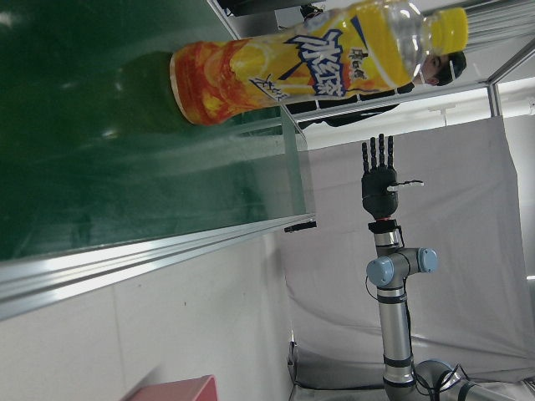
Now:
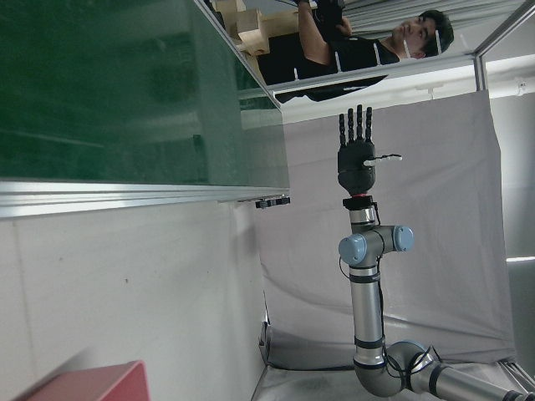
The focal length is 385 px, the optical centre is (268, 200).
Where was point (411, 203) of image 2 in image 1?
[432, 225]
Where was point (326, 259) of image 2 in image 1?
[350, 280]
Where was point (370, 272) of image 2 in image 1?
[398, 293]
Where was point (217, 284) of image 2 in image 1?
[252, 305]
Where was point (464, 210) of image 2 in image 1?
[484, 232]
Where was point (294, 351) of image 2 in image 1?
[321, 370]
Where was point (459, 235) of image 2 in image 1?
[480, 255]
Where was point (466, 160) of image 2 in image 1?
[484, 183]
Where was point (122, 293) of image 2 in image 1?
[182, 315]
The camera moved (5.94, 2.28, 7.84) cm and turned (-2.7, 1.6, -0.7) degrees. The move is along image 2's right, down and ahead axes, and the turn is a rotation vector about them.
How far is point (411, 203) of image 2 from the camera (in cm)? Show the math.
In image 1: (432, 225)
Lens distortion: small
With the camera's turn undone = (432, 225) rotated by (2.7, -1.6, 0.7) degrees = (419, 209)
Shift in x = 419 - 411 = 8 px, too small to triangulate
Estimated depth: about 147.7 cm
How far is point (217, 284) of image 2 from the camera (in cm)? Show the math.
In image 1: (252, 305)
Lens distortion: small
With the camera's turn undone = (252, 305) rotated by (2.7, -1.6, 0.7) degrees = (240, 286)
Shift in x = 240 - 217 = 23 px
Pixels from centre = 240 - 268 = -28 px
Depth = (focal length * move right - pixels from centre * move ahead) / shift = (385 * 5.94 - (-28) * 7.84) / 23 = (2286.9 - (-219.52)) / 23 = 2506.42 / 23 = 109.0 cm
